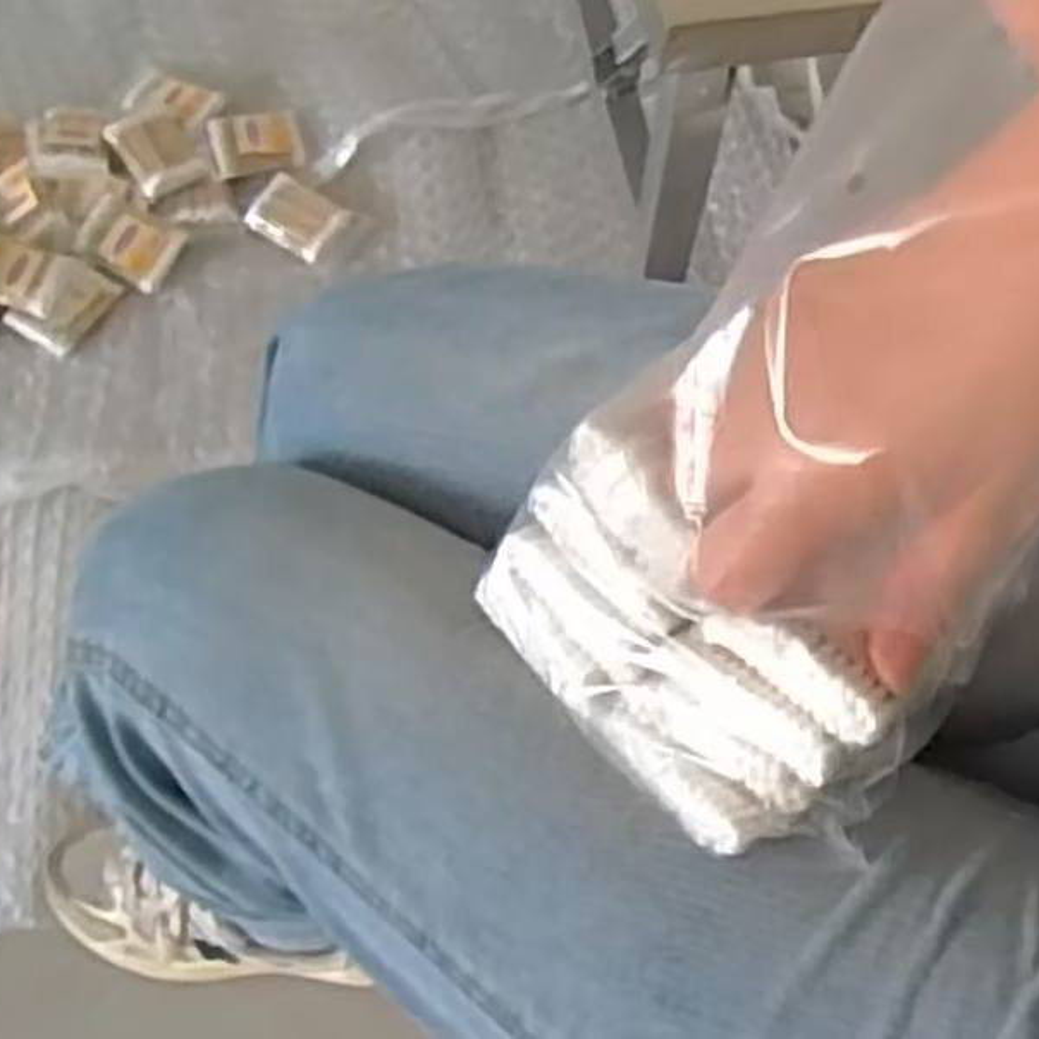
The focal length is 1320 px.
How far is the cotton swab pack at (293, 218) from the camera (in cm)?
110.4
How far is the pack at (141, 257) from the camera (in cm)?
107.4
